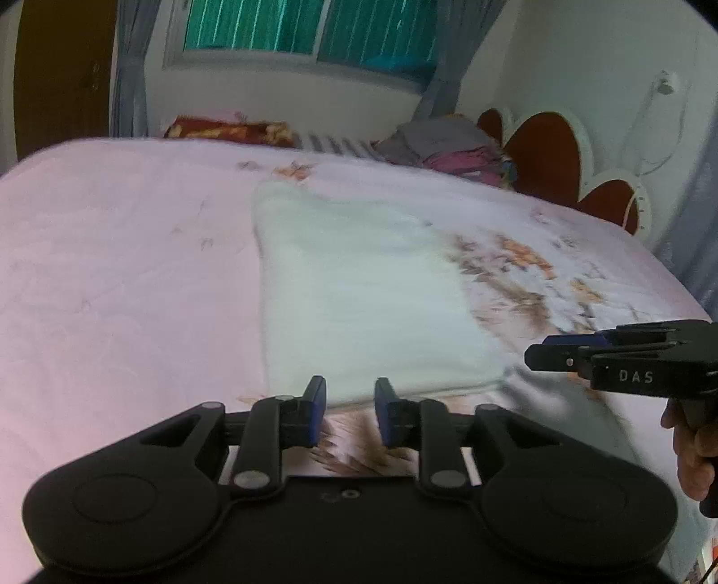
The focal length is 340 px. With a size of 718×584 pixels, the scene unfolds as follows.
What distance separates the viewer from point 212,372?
190mm

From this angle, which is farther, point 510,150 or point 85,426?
point 510,150

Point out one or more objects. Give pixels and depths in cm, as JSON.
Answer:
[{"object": "bed", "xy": [112, 269], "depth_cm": 22.8}, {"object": "folded white garment", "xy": [359, 292], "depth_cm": 25.4}]

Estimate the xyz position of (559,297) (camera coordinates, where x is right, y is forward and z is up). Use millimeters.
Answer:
(274, 392, 14)

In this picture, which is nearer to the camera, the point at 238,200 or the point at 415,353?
the point at 415,353

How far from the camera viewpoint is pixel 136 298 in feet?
0.70

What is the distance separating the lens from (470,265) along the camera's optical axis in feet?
1.28

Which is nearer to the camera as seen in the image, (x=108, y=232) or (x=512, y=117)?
(x=108, y=232)

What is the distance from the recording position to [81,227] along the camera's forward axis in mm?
255

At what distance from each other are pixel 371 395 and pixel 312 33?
79.80 inches

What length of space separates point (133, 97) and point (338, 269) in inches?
72.92

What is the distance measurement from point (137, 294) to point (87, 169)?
0.34 metres

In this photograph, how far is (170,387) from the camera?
0.17m

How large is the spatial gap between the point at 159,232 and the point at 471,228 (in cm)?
42.0

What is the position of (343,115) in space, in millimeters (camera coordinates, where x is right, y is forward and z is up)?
(-79, 1742, 1134)

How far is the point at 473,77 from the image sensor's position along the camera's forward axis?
1.67 meters

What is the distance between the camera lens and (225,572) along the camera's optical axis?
3.6 cm

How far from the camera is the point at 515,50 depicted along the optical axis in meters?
1.49
